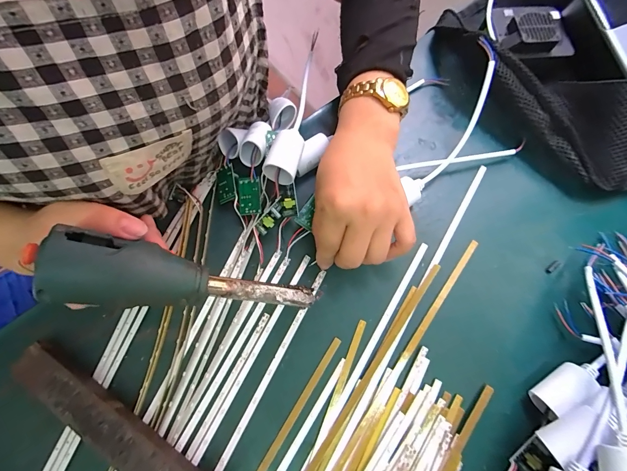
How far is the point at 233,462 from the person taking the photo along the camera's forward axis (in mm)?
247

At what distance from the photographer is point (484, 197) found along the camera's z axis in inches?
12.44

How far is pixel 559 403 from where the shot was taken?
23.1 cm

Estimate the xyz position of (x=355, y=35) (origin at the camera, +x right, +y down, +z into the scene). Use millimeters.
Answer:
(40, -187, 283)

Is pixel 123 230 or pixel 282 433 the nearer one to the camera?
pixel 123 230

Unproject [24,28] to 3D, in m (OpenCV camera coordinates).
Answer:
(-0.136, -0.097, 0.142)

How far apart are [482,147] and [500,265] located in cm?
13.4

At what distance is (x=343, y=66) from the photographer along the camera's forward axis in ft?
0.928

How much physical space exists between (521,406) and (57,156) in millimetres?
380

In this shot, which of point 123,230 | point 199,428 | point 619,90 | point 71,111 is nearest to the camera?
point 71,111

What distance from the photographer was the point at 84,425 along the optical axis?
237mm

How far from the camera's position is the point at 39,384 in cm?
24.9

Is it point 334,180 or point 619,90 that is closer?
point 334,180

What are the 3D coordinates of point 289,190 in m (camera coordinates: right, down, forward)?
(-0.023, -0.042, 0.281)

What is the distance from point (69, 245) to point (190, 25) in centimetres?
13.8

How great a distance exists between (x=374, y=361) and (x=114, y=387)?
22.8cm

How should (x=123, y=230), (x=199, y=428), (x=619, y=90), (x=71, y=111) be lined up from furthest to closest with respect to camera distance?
(x=619, y=90) > (x=199, y=428) > (x=123, y=230) > (x=71, y=111)

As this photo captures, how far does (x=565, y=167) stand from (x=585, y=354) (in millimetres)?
176

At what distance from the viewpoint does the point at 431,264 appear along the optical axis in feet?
0.944

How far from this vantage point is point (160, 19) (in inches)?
6.40

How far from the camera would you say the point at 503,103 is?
1.016 feet

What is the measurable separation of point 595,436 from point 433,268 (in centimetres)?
15.3

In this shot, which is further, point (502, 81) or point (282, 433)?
point (502, 81)
